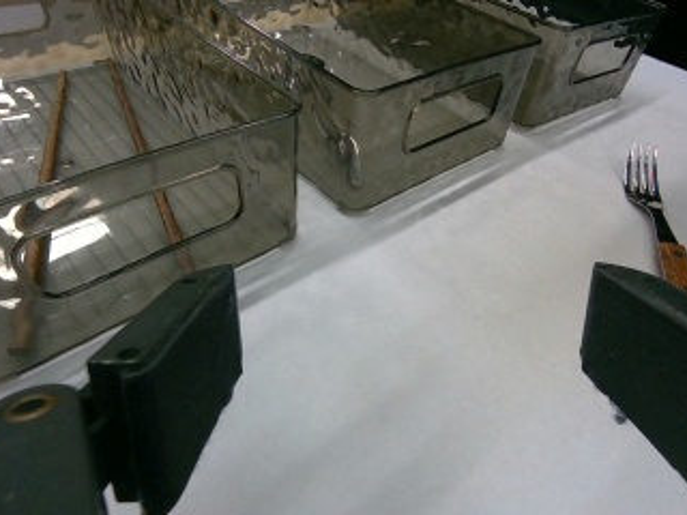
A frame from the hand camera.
How far would I have to move to get from the wooden-handled fork located at (660, 215) to point (187, 54) in a straight line?
Answer:
roughly 30.2 cm
How far would I have to move to get from point (211, 365) to point (16, 125) in a straight line?
Answer:
roughly 31.0 cm
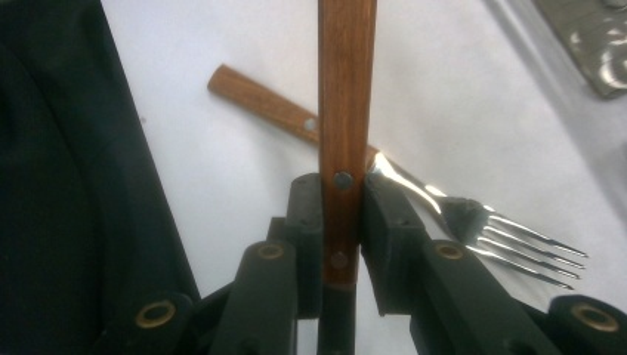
How far would I have to move to get from point (229, 191) to the wooden-handled fork located at (444, 206) in a straight line?
Answer:
roughly 11.3 cm
How far would I have to move to get from point (502, 299) to point (317, 309) in a straight line?
Answer:
roughly 3.8 cm
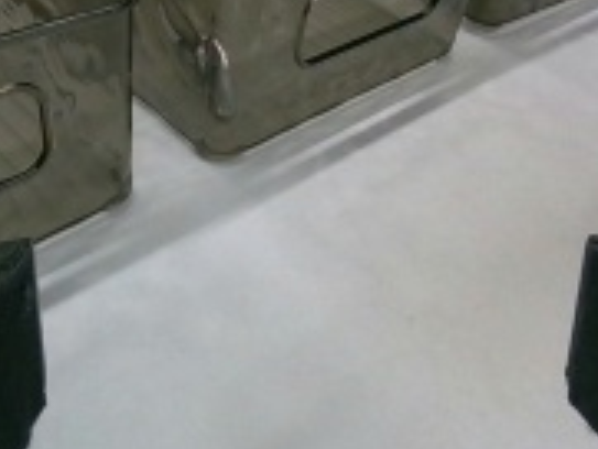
How far would I have to move to get from point (163, 278) to point (113, 97) in a straight line?
Answer:
roughly 5.8 cm
How far would I have to move to get from point (84, 384) to point (391, 74) in a straight line?
Answer:
roughly 19.3 cm
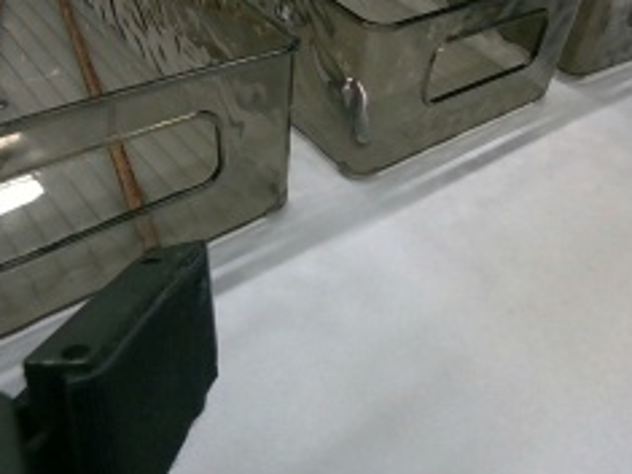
How far would I have to move to get from point (579, 179) to point (337, 378) in a straight line?
Answer:
roughly 17.0 cm
How far would I have to move to get from point (407, 262) to point (455, 461) in a straight line?
Answer:
roughly 8.4 cm
